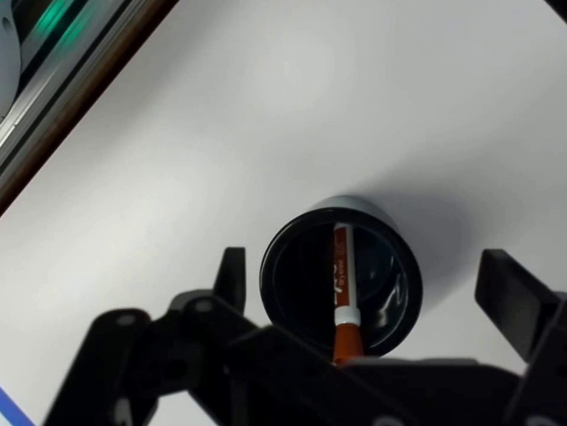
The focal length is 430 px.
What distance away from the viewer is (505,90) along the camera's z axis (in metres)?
0.33

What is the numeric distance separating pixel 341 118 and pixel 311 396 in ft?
0.97

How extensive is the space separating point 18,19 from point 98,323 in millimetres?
336

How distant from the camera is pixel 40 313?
431 millimetres

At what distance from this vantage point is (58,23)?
334 mm

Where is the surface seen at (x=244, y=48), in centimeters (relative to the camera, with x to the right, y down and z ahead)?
(-3.2, -13.3, 35.2)

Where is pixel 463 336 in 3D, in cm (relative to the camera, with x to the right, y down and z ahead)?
(15.0, 10.3, 36.3)

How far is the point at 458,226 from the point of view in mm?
347

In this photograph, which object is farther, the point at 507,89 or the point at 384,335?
the point at 507,89

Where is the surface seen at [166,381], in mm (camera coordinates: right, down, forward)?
(-30, 44, 112)

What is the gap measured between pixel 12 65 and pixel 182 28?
0.442 ft

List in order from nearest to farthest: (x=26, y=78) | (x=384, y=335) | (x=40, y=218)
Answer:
(x=384, y=335) → (x=26, y=78) → (x=40, y=218)

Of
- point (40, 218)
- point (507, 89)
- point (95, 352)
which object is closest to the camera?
point (95, 352)

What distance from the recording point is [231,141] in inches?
14.44

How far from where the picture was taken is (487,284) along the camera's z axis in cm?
15.3

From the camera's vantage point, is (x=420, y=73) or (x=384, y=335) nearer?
(x=384, y=335)

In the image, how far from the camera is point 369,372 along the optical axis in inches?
3.63

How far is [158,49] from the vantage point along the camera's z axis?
1.194 feet

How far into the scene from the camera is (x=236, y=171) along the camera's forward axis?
1.216ft

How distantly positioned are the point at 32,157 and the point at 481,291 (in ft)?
1.30

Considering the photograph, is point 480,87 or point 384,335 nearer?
point 384,335

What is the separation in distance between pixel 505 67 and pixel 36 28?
1.175ft

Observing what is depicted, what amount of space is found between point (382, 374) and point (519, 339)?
0.215 ft
